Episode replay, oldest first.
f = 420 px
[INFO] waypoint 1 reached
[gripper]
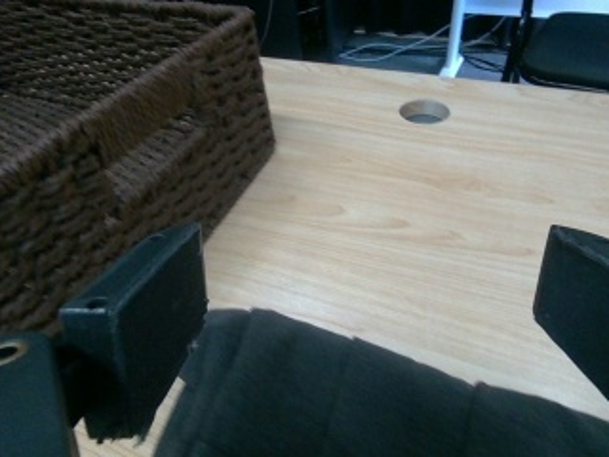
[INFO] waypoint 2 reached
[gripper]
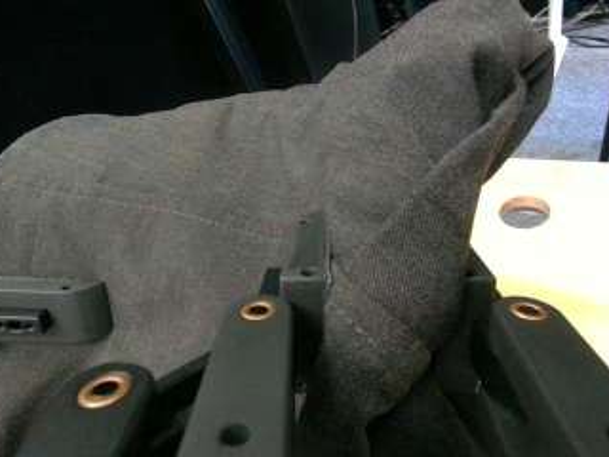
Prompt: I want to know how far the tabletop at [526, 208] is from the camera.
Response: The depth is 422 mm.

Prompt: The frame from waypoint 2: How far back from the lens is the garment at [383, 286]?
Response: 77 mm or so.

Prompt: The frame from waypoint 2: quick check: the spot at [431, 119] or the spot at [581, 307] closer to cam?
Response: Looks like the spot at [431, 119].

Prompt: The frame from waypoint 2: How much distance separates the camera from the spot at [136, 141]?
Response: 171 mm, roughly.

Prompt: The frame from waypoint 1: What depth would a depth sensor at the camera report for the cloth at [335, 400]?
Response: Estimated at 167 mm.

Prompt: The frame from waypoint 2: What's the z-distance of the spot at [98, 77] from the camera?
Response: 1222 mm or so.

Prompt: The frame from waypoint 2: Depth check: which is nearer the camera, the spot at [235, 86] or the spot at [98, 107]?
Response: The spot at [98, 107].

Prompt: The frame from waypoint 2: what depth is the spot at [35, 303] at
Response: 152 mm from the camera.

